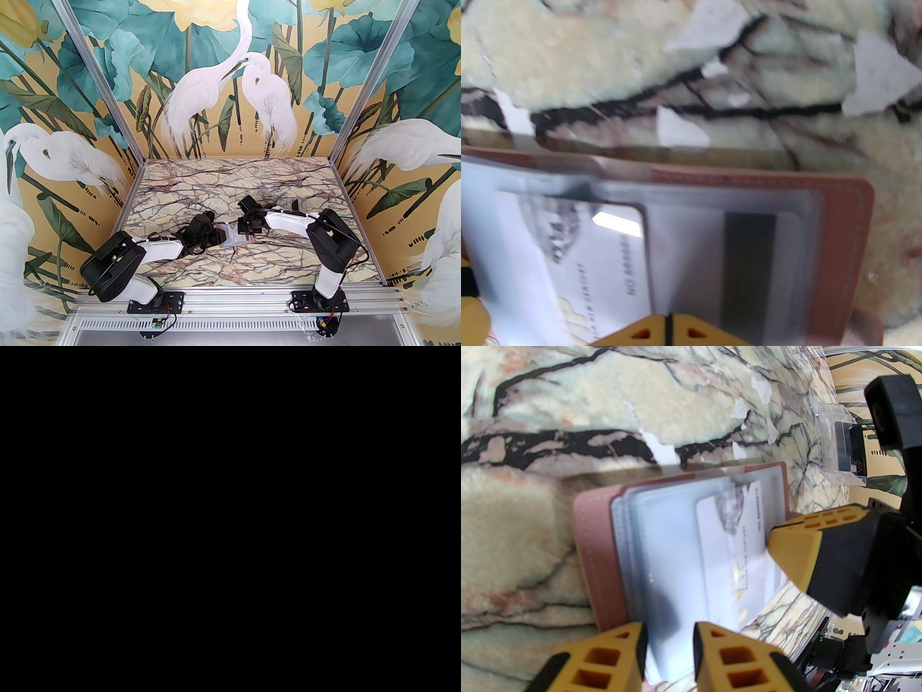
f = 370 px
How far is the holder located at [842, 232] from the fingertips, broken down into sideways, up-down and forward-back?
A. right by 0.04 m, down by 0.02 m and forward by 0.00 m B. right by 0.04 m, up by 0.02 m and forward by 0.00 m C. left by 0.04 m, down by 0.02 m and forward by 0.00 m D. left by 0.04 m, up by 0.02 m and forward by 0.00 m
B.

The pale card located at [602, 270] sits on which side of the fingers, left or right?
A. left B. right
A.

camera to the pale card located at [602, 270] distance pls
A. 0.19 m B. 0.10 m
B.

